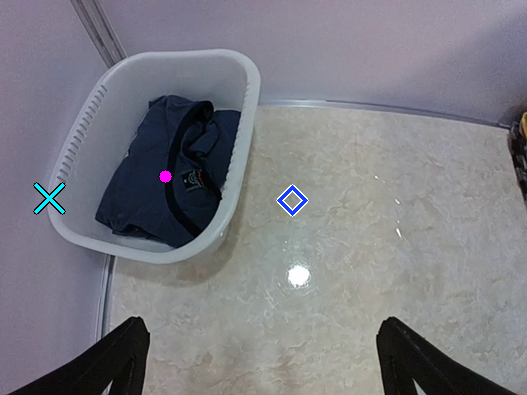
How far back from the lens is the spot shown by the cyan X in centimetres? From the viewpoint of this photo, the spot shown by the cyan X is 32.3cm away.
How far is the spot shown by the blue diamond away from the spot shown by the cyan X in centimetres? The direct distance between the spot shown by the blue diamond and the spot shown by the cyan X works out to 38.2cm.
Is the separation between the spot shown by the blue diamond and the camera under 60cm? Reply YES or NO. YES.
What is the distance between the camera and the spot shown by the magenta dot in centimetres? The camera is separated from the spot shown by the magenta dot by 46.7cm.
